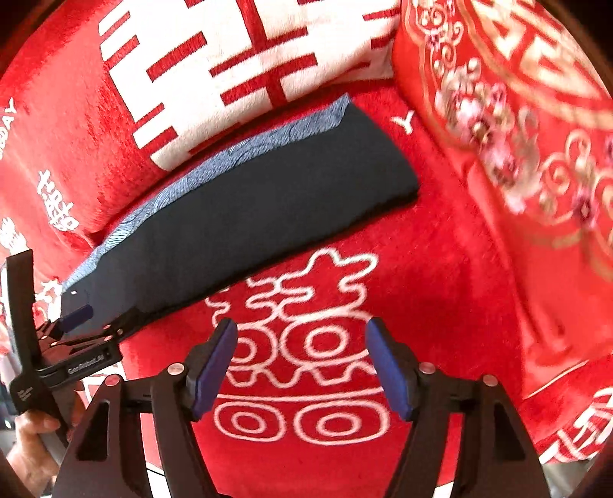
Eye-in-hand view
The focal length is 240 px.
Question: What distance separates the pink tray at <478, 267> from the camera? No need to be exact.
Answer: Pink tray not found.

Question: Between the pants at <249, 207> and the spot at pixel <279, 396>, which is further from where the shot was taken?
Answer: The pants at <249, 207>.

